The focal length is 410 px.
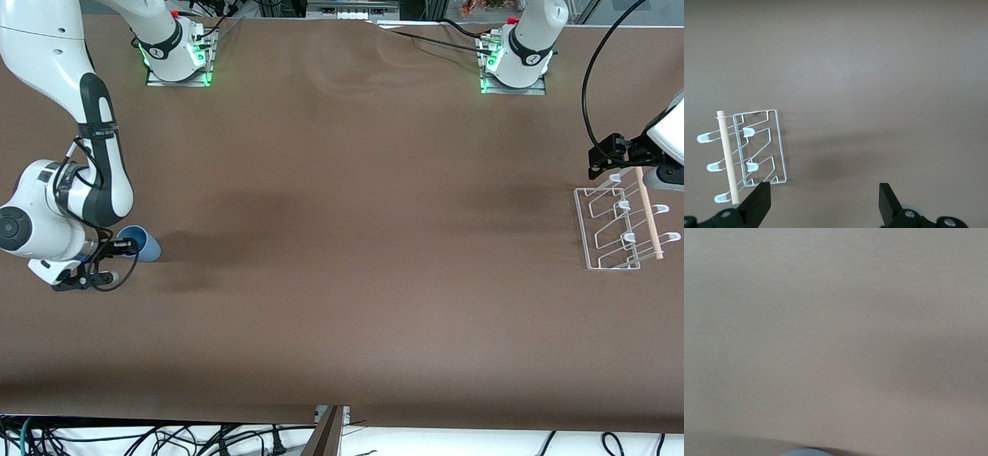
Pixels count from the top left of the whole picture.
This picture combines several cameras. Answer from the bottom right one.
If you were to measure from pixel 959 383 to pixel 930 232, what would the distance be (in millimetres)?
73

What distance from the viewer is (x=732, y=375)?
0.216 m

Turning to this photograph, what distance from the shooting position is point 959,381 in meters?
0.201

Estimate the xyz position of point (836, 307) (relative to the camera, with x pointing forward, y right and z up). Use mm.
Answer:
(204, 1, 16)

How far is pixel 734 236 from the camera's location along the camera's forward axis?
206 mm

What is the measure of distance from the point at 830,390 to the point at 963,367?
6.9cm

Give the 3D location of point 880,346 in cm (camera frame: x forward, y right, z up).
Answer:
(20.4, 2.2, -0.2)

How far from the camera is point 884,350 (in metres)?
0.204

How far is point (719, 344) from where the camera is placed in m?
0.215

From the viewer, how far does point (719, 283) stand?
0.210 meters

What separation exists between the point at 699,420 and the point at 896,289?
12.1 cm

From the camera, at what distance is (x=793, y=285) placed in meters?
0.205

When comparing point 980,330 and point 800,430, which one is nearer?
point 980,330

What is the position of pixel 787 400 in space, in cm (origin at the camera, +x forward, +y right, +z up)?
(21.4, -2.4, -3.0)

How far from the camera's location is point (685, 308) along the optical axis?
0.703 ft

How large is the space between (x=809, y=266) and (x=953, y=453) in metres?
0.118

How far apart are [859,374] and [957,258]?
7.3 centimetres

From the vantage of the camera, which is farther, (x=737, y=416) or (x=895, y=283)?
(x=737, y=416)

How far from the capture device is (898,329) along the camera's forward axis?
0.201 m

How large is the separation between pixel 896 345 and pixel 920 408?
0.114 feet
